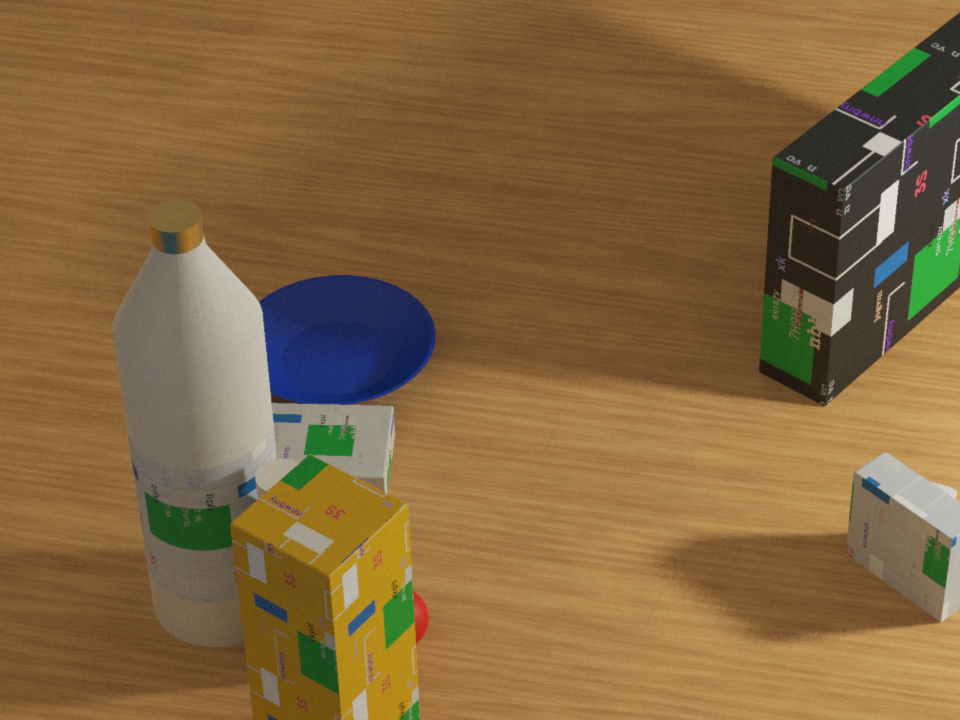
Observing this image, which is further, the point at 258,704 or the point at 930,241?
the point at 930,241

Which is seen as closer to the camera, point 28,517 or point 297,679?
point 297,679

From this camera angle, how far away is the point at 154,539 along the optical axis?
5.302 ft

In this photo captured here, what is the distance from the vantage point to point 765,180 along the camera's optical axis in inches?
79.23

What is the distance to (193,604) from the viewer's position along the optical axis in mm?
1636

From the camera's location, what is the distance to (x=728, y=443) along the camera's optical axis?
1.791 m

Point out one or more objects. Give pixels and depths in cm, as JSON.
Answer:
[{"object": "box", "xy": [906, 534], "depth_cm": 164.7}, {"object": "bottle", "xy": [193, 421], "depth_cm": 153.3}]

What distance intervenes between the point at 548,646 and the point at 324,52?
2.243 ft

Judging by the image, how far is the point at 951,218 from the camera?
184.4 cm

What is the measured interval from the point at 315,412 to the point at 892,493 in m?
0.397

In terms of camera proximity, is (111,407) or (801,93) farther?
(801,93)

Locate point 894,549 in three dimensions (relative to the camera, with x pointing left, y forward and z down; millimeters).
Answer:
(-263, 1664, 120)

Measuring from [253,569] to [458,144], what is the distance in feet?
2.232

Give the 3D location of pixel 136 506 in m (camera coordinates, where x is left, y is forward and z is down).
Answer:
(0.230, 1.758, 0.098)

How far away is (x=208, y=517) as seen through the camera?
5.199 ft

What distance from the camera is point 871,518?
1.668 m

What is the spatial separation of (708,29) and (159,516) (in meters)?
0.781

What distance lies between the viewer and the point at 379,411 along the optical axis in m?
1.781
